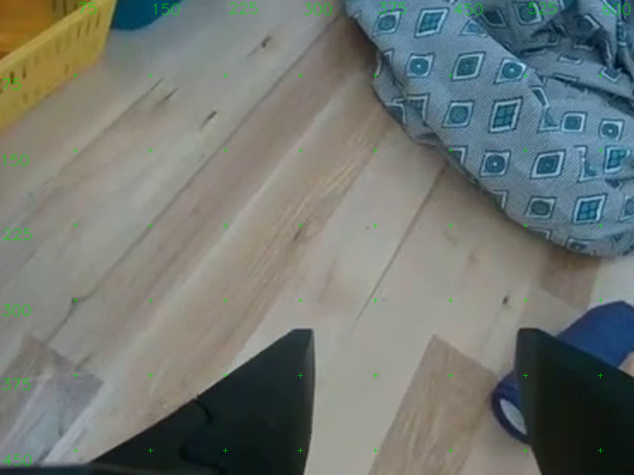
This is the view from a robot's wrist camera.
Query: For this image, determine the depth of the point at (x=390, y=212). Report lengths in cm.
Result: approximately 35.1 cm
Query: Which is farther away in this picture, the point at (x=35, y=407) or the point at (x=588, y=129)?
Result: the point at (x=588, y=129)
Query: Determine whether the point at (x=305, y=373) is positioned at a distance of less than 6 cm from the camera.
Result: no
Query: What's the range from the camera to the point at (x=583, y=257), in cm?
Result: approximately 37.8 cm
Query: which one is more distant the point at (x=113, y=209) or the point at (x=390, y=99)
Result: the point at (x=390, y=99)
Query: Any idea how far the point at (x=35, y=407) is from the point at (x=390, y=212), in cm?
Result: approximately 21.7 cm
